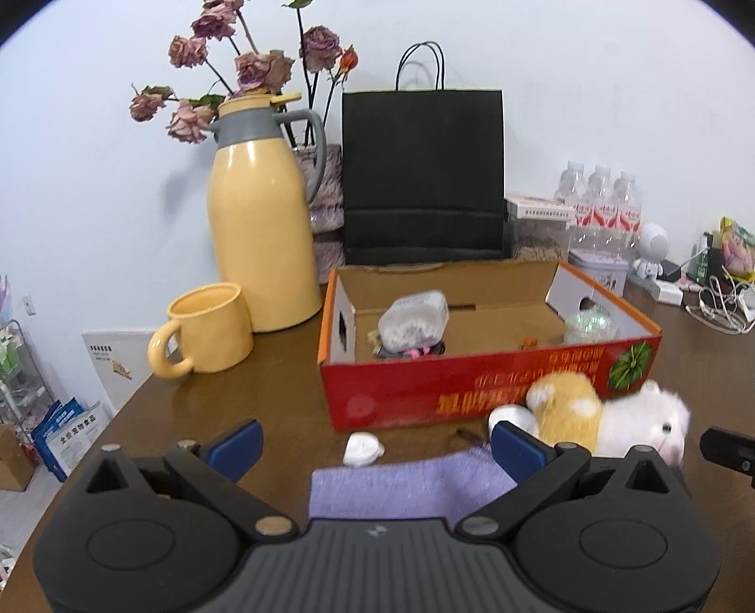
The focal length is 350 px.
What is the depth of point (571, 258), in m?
0.540
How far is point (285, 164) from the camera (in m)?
0.391
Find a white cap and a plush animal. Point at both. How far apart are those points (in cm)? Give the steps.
White cap: at (363, 448), depth ≈ 26.0 cm
Plush animal: at (654, 416), depth ≈ 16.8 cm
Difference in the image plane ≈ 19.0 cm
Depth difference = 26.0 - 16.8 = 9.2 cm
Straight-line distance = sqrt(difference in the image plane^2 + depth difference^2) = sqrt(19.0^2 + 9.2^2) = 21.1 cm
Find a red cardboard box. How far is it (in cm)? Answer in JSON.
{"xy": [504, 303], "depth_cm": 48.5}
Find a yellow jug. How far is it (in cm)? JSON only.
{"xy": [258, 199], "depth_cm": 38.0}
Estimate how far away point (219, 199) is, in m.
0.376
